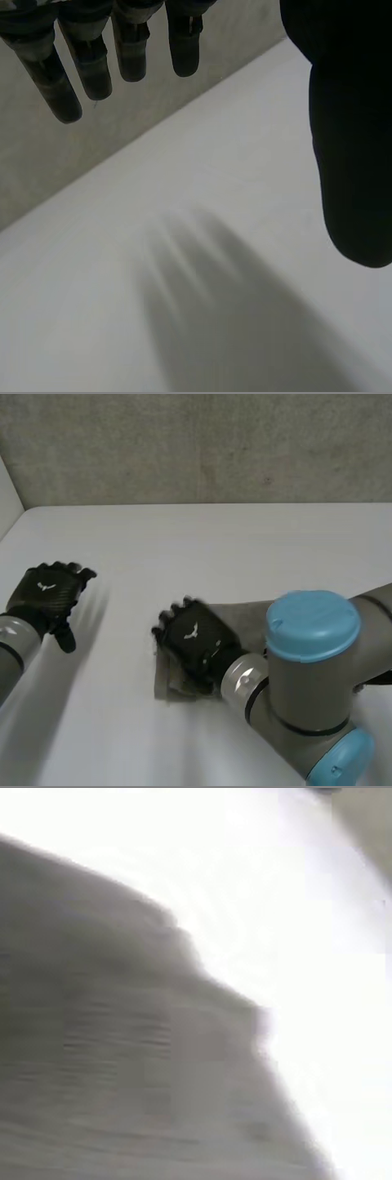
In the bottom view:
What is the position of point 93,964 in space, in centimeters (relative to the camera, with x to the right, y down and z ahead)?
(-6.1, -1.1, 38.7)

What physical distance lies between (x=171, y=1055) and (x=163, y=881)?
0.147 m

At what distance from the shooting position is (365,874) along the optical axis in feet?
2.417

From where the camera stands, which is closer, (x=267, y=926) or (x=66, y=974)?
(x=66, y=974)

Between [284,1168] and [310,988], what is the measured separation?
16.2cm

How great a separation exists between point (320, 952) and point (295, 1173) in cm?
21.0

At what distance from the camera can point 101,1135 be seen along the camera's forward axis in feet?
1.079

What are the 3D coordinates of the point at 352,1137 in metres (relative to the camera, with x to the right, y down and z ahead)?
(0.095, 0.095, 0.455)

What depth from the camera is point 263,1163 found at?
393 mm

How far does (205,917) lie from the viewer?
0.489m

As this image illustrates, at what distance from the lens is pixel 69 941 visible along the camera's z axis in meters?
0.385

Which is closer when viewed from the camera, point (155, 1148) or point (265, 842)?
point (155, 1148)

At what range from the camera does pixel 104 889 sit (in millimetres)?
433

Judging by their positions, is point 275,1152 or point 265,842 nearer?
point 275,1152

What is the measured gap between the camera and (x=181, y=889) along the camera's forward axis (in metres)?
0.491

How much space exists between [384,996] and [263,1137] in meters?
0.228

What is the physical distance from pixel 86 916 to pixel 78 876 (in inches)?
1.34

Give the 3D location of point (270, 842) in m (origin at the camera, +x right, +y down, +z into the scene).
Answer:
(0.068, -0.132, 0.632)

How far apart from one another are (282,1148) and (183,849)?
0.239 m

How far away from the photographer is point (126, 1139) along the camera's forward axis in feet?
1.109

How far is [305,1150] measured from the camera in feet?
1.384
